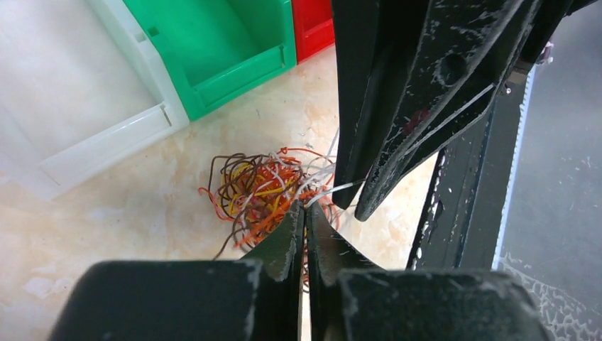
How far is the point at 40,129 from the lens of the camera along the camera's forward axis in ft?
0.81

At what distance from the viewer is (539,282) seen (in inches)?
16.69

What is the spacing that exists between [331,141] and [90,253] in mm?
249

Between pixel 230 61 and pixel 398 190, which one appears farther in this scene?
pixel 398 190

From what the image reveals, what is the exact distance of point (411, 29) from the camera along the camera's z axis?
0.10 meters

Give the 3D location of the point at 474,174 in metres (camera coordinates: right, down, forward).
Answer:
(0.229, 0.005, 0.415)

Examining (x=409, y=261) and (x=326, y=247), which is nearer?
(x=326, y=247)

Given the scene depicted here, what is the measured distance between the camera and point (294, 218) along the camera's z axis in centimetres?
12.0

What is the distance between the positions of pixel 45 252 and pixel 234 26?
265 millimetres

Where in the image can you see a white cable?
(334, 189)

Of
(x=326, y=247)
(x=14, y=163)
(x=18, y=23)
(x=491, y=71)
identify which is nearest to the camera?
(x=326, y=247)

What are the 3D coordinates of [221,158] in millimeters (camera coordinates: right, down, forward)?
(-82, -11, 299)

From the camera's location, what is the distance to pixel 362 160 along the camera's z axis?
130mm

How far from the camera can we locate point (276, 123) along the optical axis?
0.33 m

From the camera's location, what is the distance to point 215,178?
0.29 metres

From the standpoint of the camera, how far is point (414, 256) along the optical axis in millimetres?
363

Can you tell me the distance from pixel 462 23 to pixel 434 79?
0.02 m

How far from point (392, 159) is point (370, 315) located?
0.291 ft
